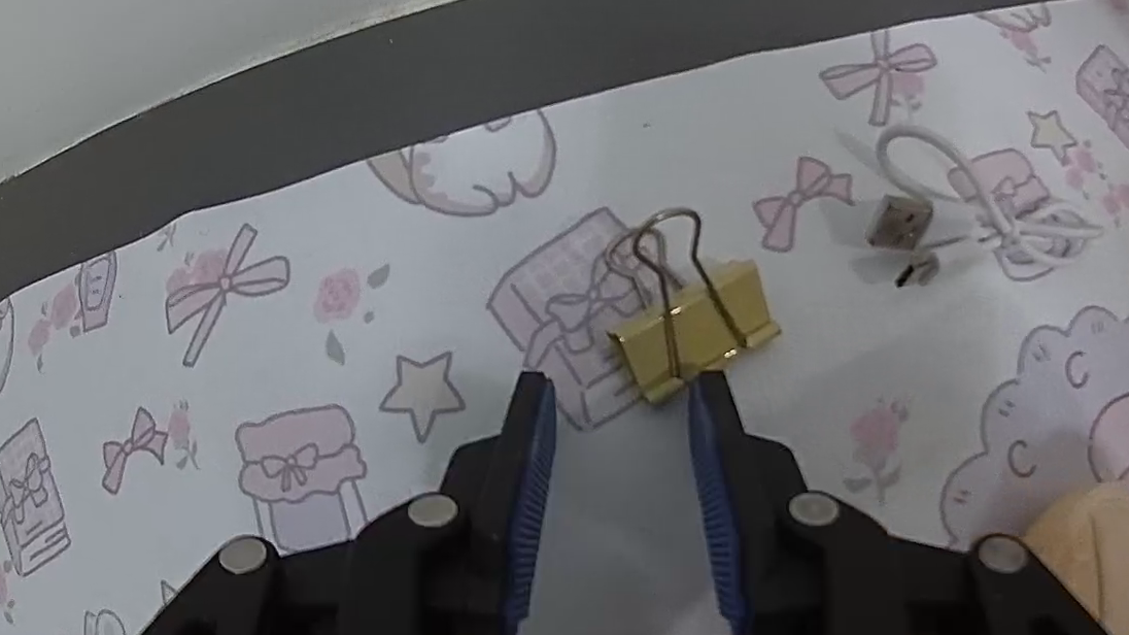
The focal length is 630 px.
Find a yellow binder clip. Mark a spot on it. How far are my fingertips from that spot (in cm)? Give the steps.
Where the fingertips would meet: pixel (614, 390), depth ~ 13.1 cm
Yellow binder clip: pixel (700, 324), depth ~ 14.5 cm
Forward = object depth - fingertip depth = 14.5 - 13.1 = 1.4 cm
Right of the fingertips ~ 2.0 cm
Down from the fingertips ~ -1.2 cm
Straight-line distance = sqrt(forward**2 + right**2 + down**2) = sqrt(1.4**2 + 2.0**2 + (-1.2)**2) = 2.7 cm
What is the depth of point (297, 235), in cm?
16.1
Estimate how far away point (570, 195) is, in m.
0.17
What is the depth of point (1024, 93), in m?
0.18
